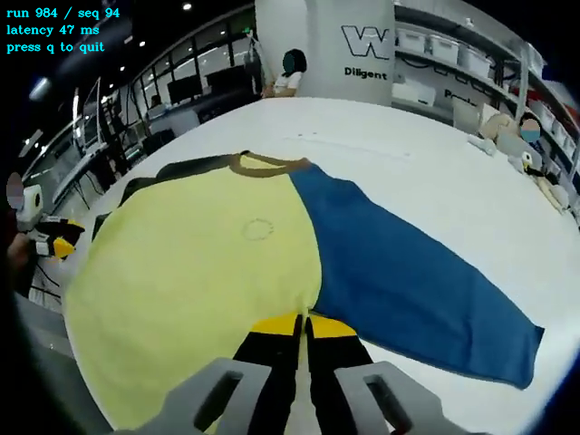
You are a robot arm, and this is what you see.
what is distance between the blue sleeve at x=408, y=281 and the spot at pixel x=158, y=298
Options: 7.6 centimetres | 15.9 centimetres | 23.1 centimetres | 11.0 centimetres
23.1 centimetres
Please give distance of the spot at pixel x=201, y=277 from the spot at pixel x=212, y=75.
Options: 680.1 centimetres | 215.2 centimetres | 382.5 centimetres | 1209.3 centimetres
382.5 centimetres
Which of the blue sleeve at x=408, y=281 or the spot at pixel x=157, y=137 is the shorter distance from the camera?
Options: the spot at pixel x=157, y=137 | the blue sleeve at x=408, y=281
the blue sleeve at x=408, y=281
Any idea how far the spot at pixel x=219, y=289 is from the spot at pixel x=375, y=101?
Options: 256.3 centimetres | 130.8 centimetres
256.3 centimetres
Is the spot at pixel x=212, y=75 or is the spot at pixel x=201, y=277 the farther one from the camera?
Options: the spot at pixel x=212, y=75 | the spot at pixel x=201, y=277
the spot at pixel x=212, y=75
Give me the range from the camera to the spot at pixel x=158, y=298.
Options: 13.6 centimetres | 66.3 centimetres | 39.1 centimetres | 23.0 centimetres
13.6 centimetres
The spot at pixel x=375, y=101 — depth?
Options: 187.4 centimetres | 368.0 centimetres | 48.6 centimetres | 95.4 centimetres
187.4 centimetres
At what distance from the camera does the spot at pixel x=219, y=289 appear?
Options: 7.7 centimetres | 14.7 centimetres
14.7 centimetres
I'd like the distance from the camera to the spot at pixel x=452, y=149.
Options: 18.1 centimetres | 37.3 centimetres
37.3 centimetres
